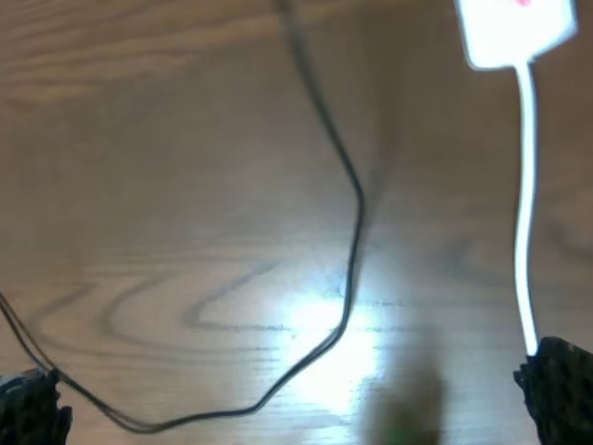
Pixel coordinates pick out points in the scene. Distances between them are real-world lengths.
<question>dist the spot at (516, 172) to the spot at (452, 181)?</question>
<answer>4.4 centimetres</answer>
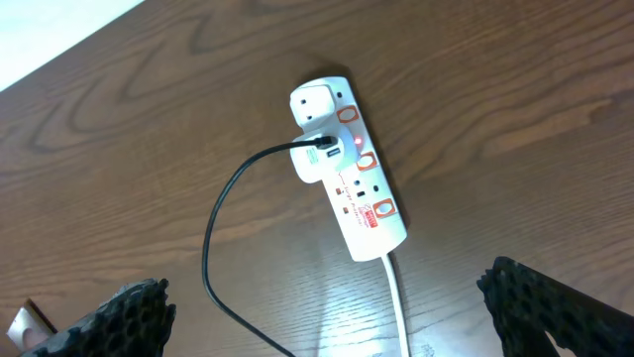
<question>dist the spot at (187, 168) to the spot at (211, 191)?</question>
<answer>4.8 centimetres</answer>
